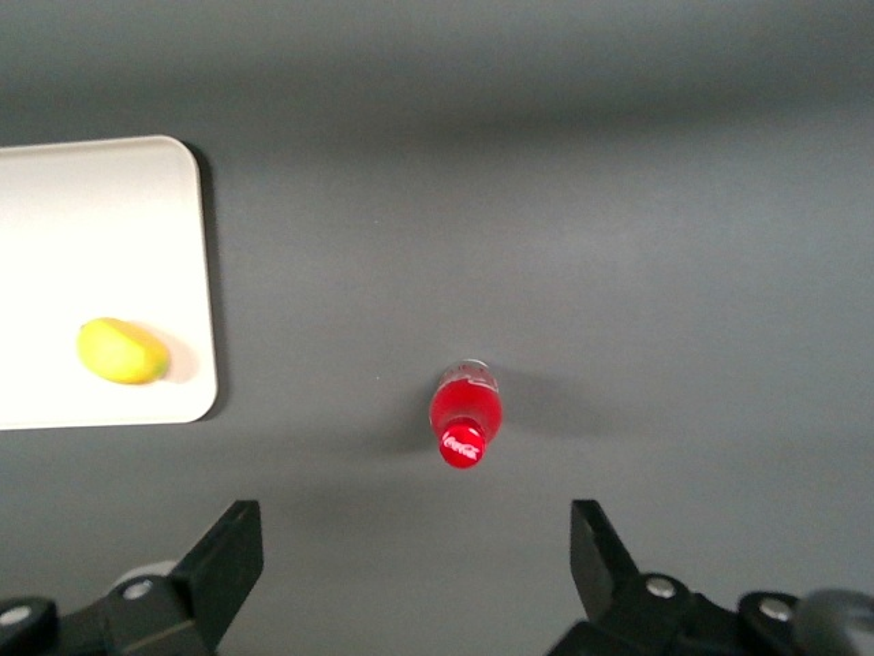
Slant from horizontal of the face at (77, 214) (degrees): 0
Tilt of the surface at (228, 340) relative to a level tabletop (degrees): 0
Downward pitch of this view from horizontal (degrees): 85
